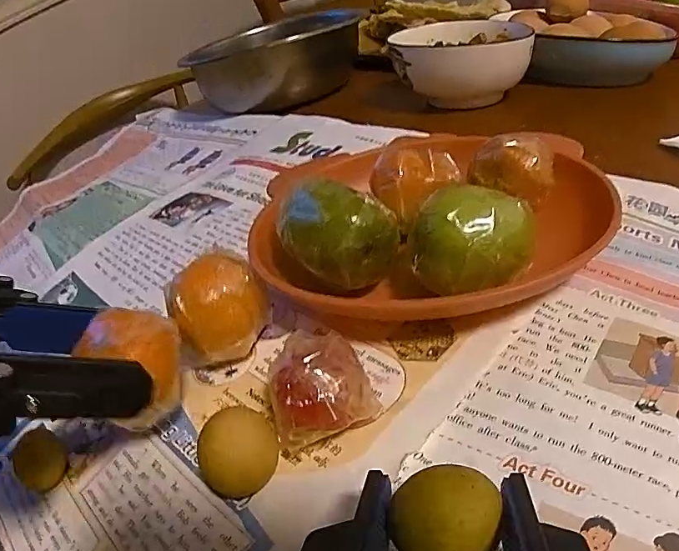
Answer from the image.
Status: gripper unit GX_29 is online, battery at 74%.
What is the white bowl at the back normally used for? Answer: Holding or serving food
depth from camera for the small yellow-green fruit at pixel (443, 518)
Give it in cm. A rough figure will do. Return JSON. Answer: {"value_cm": 10}
the depth at point (607, 284)? Give it in cm. A rough figure will do. Return JSON. Answer: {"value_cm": 19}
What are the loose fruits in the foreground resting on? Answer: Printed newspaper pages
dist the small yellow-green fruit at pixel (443, 518) to point (607, 284)? Give it in cm. A rough figure will do. Return JSON. Answer: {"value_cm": 14}
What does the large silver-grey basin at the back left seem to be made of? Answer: Metal
Guess how far point (600, 52) is from the lens. Give it in cm. A rough figure will do. Return JSON. Answer: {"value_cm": 35}
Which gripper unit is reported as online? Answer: The gripper unit reported as online is GX_29.
